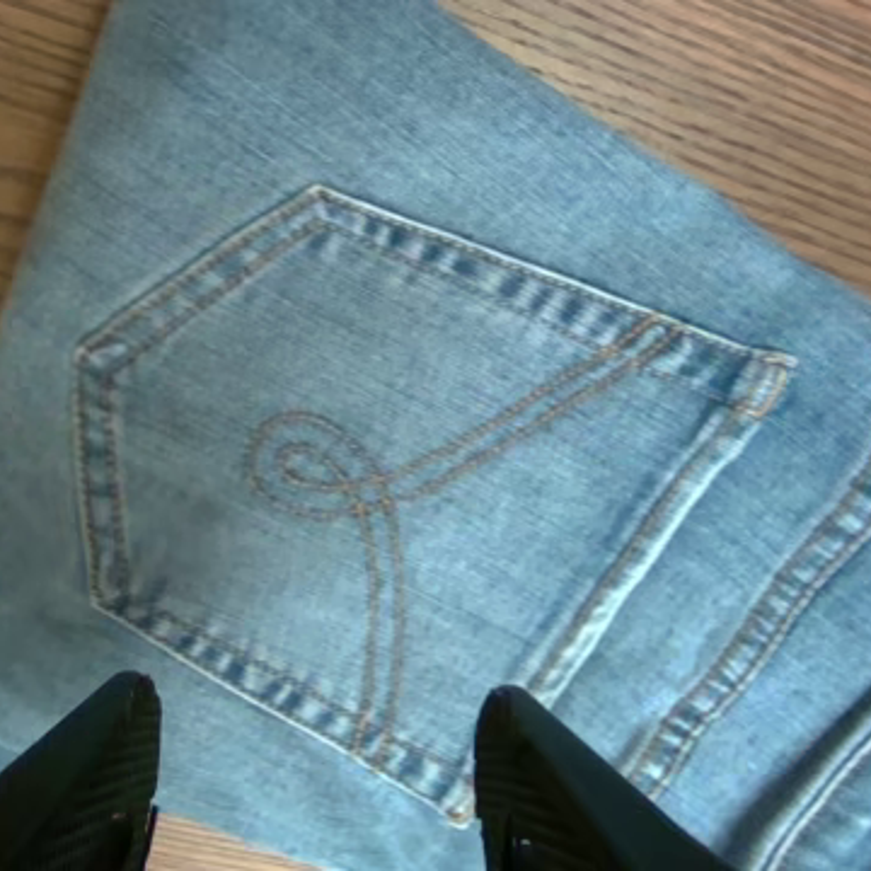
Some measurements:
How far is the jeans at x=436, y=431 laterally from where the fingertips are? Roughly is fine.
3 centimetres to the right

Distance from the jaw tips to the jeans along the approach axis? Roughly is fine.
approx. 12 centimetres

